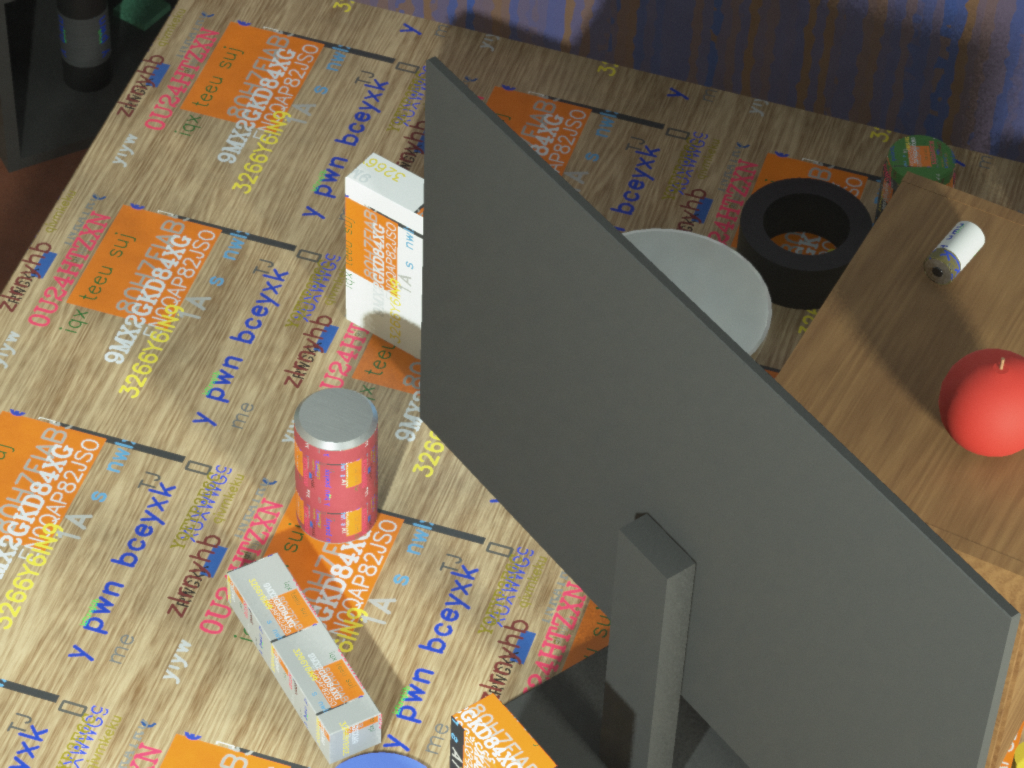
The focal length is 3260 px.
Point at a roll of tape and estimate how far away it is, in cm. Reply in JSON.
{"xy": [804, 215], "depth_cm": 287.1}
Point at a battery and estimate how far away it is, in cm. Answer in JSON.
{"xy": [954, 252], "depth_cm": 248.7}
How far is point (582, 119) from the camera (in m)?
2.976
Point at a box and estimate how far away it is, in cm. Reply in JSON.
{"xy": [385, 251], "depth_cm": 270.1}
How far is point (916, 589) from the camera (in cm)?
203.2
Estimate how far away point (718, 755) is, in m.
2.485
